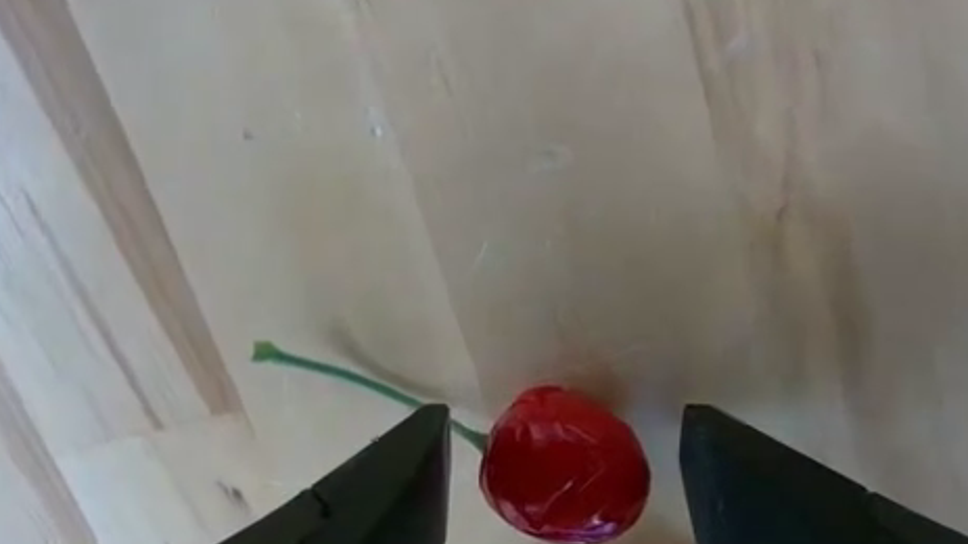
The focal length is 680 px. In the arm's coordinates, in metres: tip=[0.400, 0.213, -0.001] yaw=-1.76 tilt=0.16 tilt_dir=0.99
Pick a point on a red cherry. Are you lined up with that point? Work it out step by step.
Red cherry: pixel (565, 465)
Going straight down, the gripper lands at: (580, 443)
Offset right in the image ~ -0.002 m
Offset up in the image ~ -0.001 m
Image right, in the arm's axes = (cos(yaw), sin(yaw)) = (cos(-1.76), sin(-1.76)) = (-0.188, -0.982)
Image up, in the arm's axes = (-sin(yaw), cos(yaw)) = (0.982, -0.188)
Move = offset right * image right + offset up * image up = -0.002 * (-0.188, -0.982) + (-0.001) * (0.982, -0.188) = (-0.001, 0.002) m
New position = tip + move = (0.400, 0.213) + (-0.001, 0.002) = (0.399, 0.215) m
Length of the move = sqrt((-0.001)**2 + 0.002**2) = 0.002 m
Lined up (within 0.02 m)? 0.002 < 0.02, so yes
